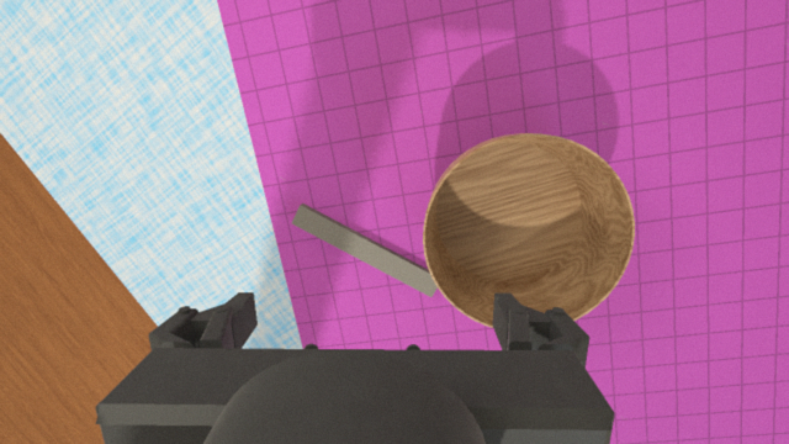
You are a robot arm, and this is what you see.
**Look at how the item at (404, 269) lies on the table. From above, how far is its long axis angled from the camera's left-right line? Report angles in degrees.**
27°.

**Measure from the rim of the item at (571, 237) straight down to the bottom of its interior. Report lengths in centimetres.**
6.7 centimetres.

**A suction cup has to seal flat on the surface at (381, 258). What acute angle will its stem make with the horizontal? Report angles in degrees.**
89°.

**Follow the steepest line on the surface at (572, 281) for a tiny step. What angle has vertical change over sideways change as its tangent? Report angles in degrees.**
84°.

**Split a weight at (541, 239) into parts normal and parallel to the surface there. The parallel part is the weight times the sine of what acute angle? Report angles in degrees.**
0°.

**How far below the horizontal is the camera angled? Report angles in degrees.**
75°.

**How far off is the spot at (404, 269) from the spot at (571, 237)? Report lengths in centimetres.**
12.7 centimetres.

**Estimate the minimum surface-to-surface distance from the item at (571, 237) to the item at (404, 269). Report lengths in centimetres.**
1.7 centimetres.

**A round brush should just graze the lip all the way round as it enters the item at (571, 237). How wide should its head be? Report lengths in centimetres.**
11.8 centimetres.

